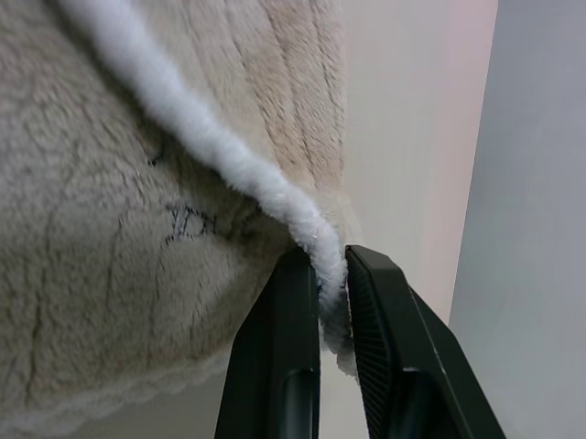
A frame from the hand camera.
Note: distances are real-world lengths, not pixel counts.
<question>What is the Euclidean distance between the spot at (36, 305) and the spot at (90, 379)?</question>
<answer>around 1.8 centimetres</answer>
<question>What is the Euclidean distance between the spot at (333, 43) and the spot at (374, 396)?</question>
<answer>around 8.9 centimetres</answer>
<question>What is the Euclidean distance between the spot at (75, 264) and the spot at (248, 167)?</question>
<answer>around 3.7 centimetres</answer>
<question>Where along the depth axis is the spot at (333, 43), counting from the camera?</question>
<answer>around 10.1 centimetres</answer>
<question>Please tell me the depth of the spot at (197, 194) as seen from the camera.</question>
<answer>around 7.7 centimetres</answer>
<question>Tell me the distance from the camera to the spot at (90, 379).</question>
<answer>around 6.8 centimetres</answer>
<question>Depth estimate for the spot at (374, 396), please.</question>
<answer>around 6.6 centimetres</answer>
